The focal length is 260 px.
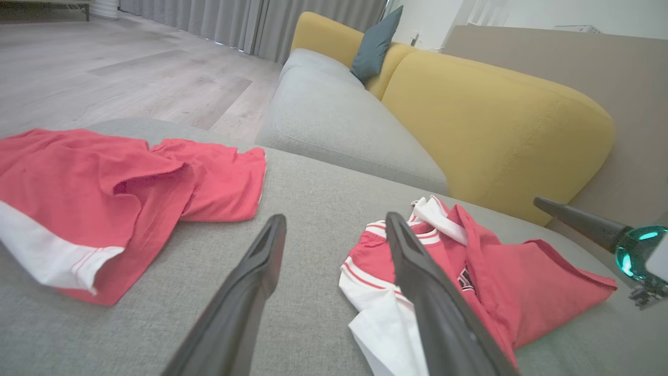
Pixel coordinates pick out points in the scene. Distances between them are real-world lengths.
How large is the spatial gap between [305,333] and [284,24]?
3750 millimetres

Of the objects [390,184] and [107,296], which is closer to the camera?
[107,296]

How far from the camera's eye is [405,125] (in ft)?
3.89

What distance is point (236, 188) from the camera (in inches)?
10.57

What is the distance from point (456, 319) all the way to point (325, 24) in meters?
2.95

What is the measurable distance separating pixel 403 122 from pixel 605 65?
707 mm

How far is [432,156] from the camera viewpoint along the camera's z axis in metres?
0.92

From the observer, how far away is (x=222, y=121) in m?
1.30

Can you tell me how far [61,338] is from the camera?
0.463 feet

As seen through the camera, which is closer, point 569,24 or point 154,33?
point 569,24

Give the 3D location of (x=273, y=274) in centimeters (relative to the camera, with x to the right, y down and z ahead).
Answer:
(-2.0, 2.5, 8.5)

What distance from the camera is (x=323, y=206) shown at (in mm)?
327

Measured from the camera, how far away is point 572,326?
30.3 cm

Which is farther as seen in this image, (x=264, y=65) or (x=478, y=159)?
(x=264, y=65)

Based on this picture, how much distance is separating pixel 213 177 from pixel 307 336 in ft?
0.62

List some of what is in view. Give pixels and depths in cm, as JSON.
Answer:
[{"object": "mustard-yellow padded backrest", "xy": [491, 125], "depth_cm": 70.7}, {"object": "dark teal throw pillow", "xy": [376, 44], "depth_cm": 169.2}]

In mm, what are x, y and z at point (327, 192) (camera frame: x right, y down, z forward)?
(-9, -9, 358)

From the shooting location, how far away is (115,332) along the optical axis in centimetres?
15.4
